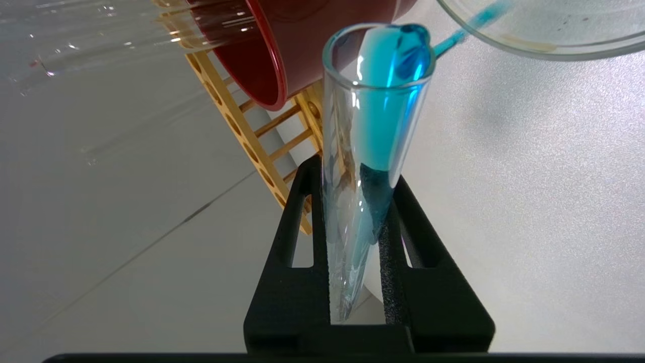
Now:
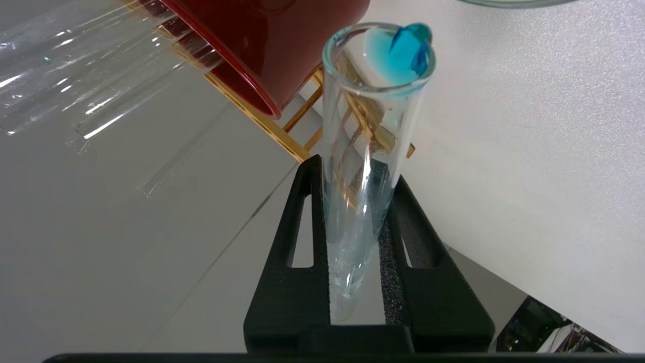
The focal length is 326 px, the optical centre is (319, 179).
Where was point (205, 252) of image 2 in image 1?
[120, 249]
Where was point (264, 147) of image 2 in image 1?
[217, 153]
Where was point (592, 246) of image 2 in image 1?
[507, 302]
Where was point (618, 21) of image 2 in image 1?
[577, 103]
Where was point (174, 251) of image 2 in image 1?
[84, 240]
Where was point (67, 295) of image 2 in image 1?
out of view
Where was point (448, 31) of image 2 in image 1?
[438, 80]
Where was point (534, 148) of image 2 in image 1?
[482, 202]
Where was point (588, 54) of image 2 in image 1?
[549, 125]
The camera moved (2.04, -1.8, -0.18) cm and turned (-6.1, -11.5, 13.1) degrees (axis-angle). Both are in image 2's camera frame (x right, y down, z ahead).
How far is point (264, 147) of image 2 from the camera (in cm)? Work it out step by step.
In image 1: (217, 153)
Lens distortion: small
Without the rotation = (217, 153) rotated by (6.1, 11.5, -13.1) degrees = (277, 136)
Shift in x = 277 - 264 = 13 px
Pixels from centre = 277 - 319 = -42 px
Depth = (focal length * move right - pixels from centre * move ahead) / shift = (326 * 2.04 - (-42) * (-0.18)) / 13 = (665.04 - 7.56) / 13 = 657.48 / 13 = 50.6 cm
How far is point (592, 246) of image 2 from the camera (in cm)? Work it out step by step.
In image 1: (507, 302)
Lens distortion: small
Without the rotation = (507, 302) rotated by (6.1, 11.5, -13.1) degrees = (623, 221)
Shift in x = 623 - 592 = 31 px
Pixels from centre = 623 - 319 = 304 px
Depth = (focal length * move right - pixels from centre * move ahead) / shift = (326 * 2.04 - 304 * (-0.18)) / 31 = (665.04 - (-54.72)) / 31 = 719.76 / 31 = 23.2 cm
